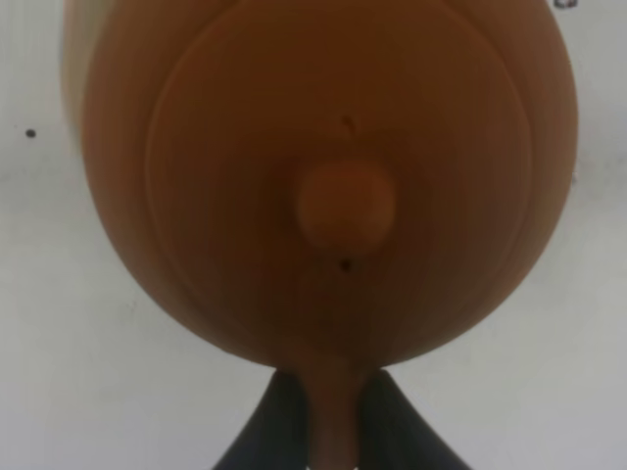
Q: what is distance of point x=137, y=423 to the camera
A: It's roughly 19.7 cm from the lens.
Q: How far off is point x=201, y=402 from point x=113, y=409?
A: It comes to 2.9 cm.
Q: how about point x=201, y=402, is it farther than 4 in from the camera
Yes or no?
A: yes
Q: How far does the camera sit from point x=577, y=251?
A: It's roughly 17.8 cm from the lens.
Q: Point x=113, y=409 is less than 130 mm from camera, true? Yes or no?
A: no
